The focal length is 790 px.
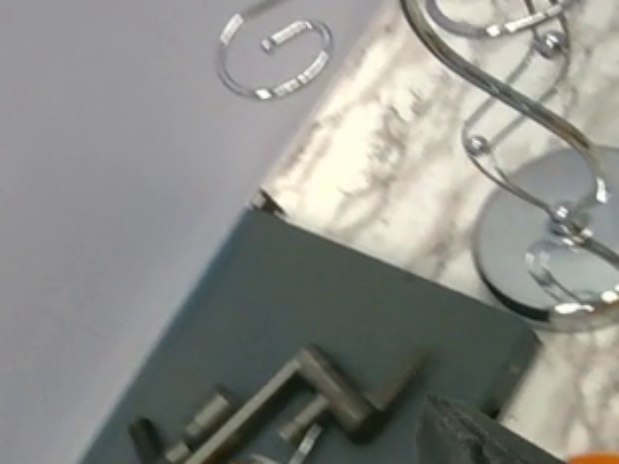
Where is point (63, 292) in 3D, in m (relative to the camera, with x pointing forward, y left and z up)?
(0.669, 0.214, -0.052)

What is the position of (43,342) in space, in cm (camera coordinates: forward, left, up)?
(66.6, 23.3, -9.6)

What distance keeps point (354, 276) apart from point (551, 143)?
192 millimetres

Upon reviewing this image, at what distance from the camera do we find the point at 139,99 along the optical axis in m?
0.671

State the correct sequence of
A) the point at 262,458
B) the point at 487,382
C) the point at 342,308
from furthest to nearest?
the point at 342,308, the point at 262,458, the point at 487,382

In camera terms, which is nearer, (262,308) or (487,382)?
(487,382)

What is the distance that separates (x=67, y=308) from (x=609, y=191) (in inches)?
17.53

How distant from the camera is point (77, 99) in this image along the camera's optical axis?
0.629m

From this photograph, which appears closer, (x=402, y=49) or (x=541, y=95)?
(x=541, y=95)

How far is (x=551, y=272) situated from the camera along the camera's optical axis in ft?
1.930

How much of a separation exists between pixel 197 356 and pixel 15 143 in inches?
8.97

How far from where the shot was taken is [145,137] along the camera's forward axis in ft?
2.254

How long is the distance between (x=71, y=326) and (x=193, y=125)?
212 millimetres

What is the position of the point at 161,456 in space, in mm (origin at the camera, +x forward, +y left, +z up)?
(597, 115, -176)

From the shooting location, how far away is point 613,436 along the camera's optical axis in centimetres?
52.2

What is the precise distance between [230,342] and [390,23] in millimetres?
375

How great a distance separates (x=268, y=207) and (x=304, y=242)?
0.078m

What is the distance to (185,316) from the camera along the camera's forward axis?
0.691 meters

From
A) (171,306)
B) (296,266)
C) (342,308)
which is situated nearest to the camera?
(342,308)

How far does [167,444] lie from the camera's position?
62.6 cm

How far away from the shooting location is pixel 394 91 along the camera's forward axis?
30.41 inches

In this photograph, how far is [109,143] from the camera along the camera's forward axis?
2.170ft
